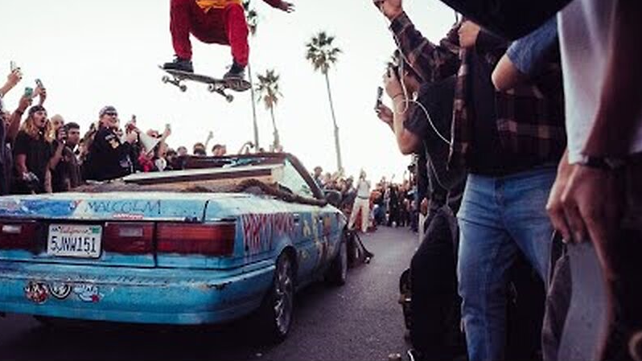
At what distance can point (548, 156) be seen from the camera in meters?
1.81

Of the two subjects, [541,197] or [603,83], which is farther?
[541,197]

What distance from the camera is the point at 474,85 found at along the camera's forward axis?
207 centimetres

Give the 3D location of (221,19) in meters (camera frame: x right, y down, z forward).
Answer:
(-0.77, -1.25, 3.82)

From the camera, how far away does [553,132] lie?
179cm

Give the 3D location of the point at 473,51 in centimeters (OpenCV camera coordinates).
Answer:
(61, -52, 209)

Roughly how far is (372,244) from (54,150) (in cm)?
807

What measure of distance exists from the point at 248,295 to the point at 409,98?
5.04 feet

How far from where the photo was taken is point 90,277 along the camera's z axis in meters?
2.89

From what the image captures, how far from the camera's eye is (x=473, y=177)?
2.06 m

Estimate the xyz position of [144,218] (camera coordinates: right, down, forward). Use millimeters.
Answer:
(-1059, 228, 2970)

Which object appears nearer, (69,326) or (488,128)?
(488,128)

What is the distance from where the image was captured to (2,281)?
296 centimetres

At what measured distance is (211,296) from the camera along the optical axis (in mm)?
2864

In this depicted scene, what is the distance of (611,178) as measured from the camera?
0.95 m

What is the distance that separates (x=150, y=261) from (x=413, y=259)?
1.50m

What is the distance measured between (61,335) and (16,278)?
93 cm

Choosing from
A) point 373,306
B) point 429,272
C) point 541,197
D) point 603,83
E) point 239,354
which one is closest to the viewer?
point 603,83

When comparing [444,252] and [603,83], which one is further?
[444,252]

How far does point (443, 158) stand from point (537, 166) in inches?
31.3

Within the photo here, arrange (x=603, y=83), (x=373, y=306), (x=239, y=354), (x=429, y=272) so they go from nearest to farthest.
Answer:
1. (x=603, y=83)
2. (x=429, y=272)
3. (x=239, y=354)
4. (x=373, y=306)

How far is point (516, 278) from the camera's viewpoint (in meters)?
2.07

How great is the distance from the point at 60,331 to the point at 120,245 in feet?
4.61
